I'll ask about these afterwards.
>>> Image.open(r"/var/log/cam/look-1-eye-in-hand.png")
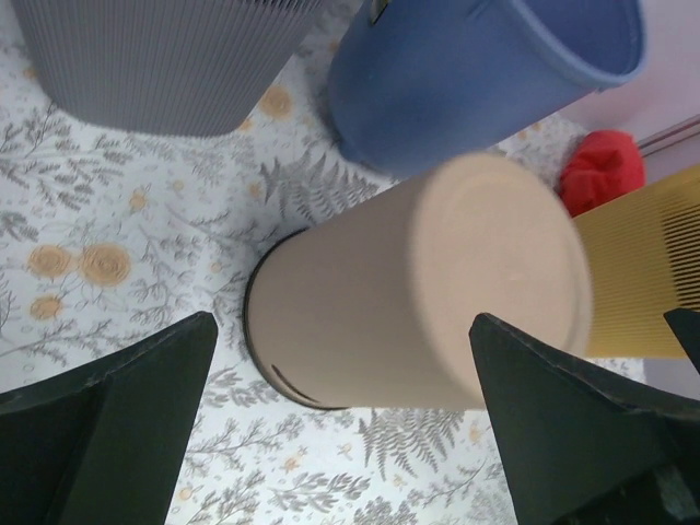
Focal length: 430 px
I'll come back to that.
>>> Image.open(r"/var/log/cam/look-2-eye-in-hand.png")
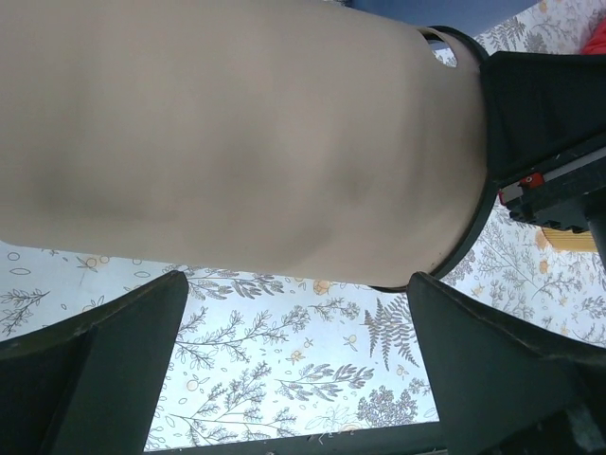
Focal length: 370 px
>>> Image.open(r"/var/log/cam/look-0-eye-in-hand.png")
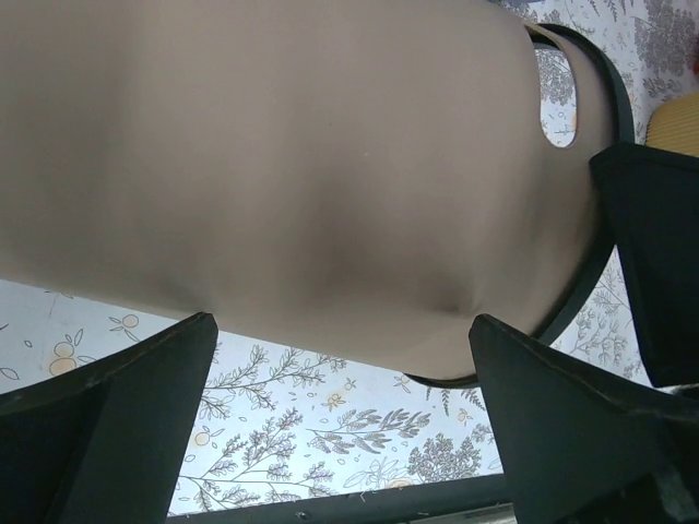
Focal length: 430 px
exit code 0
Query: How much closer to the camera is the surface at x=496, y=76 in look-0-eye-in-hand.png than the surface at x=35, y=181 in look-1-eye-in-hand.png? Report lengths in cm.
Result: 21.5
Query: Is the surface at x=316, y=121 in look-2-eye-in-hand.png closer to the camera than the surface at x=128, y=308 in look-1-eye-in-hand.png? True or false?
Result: True
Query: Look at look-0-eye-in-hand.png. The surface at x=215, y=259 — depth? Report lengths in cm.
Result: 13.3
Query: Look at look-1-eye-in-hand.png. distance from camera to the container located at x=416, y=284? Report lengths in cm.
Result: 21.7
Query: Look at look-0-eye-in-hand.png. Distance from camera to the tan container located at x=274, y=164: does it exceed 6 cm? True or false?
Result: True
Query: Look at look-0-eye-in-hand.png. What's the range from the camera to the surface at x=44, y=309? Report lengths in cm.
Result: 23.5
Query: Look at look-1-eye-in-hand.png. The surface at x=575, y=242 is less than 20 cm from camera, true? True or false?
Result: False
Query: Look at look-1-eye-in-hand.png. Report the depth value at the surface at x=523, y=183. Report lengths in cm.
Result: 27.5
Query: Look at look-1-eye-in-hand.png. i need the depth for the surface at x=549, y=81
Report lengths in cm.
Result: 33.6
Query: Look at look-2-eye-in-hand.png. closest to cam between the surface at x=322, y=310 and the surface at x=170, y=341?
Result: surface at x=170, y=341
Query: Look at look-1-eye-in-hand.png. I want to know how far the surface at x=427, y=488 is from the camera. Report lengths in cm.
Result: 47.9
